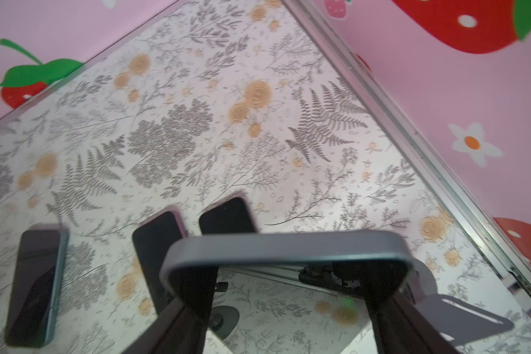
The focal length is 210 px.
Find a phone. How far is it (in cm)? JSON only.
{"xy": [227, 219], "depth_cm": 28.6}
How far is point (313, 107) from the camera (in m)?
0.314
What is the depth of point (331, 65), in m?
0.326
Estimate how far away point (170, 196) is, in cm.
31.0
